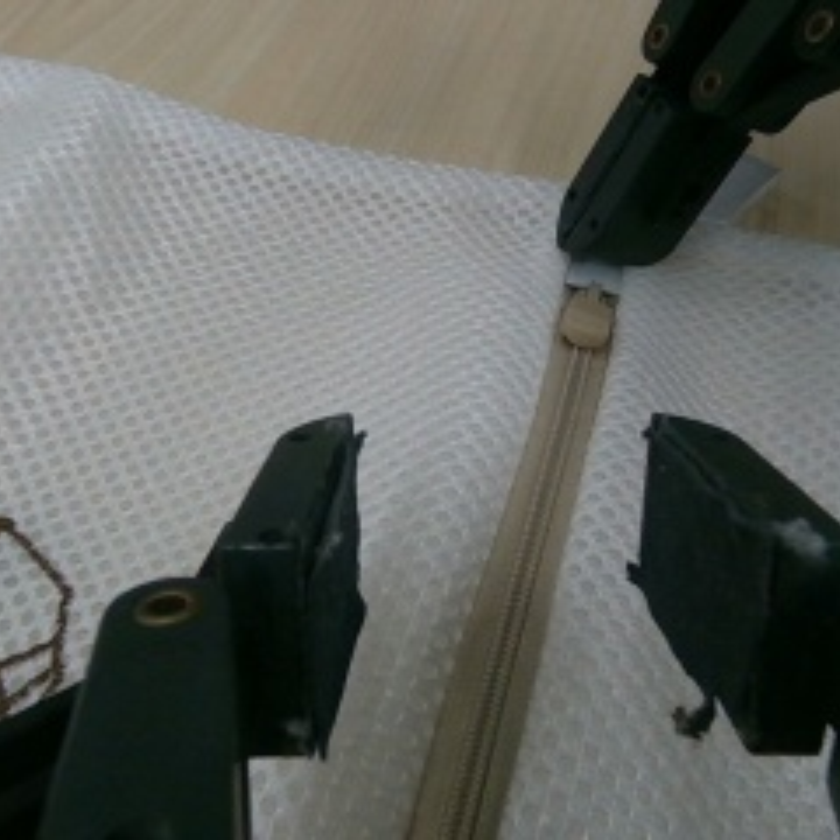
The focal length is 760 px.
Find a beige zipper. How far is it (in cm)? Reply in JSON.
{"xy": [481, 726], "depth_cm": 13.1}
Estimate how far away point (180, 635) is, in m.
0.065
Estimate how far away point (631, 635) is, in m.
0.141
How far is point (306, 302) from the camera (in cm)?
17.5
